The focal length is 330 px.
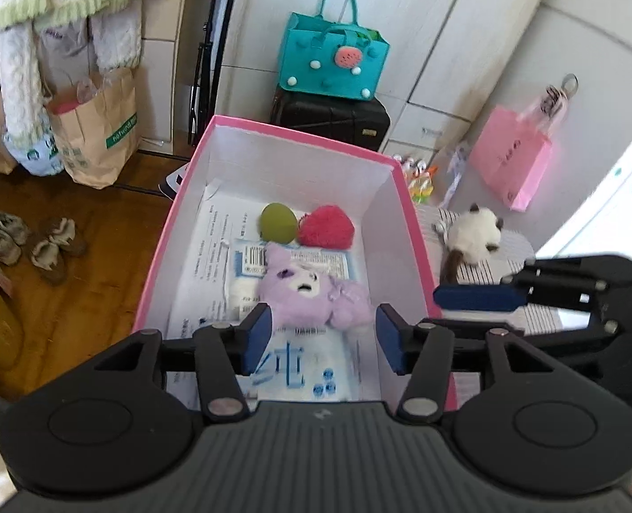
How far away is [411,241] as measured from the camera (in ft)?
0.938

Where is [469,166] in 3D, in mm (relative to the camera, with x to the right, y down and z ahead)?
(626, -358, 1215)

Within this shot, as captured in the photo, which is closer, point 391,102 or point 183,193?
point 183,193

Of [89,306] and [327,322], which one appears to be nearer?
[327,322]

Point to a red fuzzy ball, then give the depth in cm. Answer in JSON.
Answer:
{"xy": [326, 232], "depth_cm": 35.7}

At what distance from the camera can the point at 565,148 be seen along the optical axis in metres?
0.774

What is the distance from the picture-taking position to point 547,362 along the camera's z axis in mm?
67

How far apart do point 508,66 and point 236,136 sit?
4.113ft

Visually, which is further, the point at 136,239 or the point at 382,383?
the point at 136,239

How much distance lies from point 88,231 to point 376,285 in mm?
1087

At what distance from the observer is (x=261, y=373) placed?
0.802 ft

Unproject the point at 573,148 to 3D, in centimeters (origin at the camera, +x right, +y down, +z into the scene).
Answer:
(78.1, -31.2, 74.4)

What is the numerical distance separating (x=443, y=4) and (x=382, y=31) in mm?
243

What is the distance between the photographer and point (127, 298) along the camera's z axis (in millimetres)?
906

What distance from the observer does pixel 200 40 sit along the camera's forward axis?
3.333 feet

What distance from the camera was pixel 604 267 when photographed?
0.495 ft

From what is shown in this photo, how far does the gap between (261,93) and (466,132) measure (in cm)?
86.7

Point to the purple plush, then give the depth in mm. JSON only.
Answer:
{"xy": [308, 293], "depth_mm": 261}

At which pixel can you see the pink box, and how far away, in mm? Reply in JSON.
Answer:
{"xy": [408, 208], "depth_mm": 306}

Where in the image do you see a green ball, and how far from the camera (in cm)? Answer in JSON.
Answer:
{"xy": [277, 223], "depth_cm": 34.5}

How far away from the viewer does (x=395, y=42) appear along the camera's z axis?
3.008 ft
